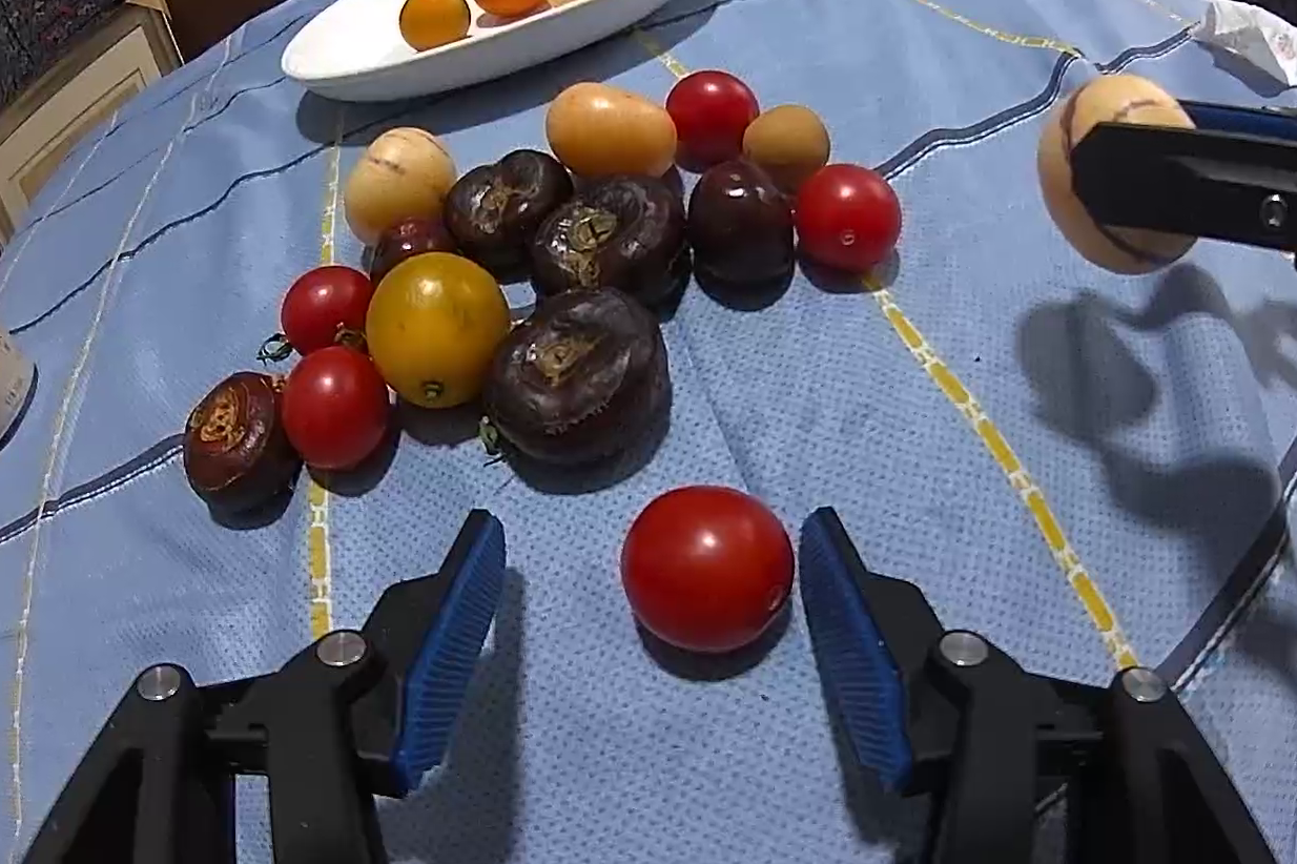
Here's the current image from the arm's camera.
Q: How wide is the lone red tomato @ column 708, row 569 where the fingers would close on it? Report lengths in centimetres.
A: Best guess: 3.0 cm.
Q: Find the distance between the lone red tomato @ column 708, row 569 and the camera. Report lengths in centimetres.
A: 9.9 cm or so.
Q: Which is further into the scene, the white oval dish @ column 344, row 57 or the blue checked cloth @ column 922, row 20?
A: Farther: the white oval dish
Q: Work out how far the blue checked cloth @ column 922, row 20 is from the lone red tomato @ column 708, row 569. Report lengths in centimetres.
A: It comes to 28.4 cm.
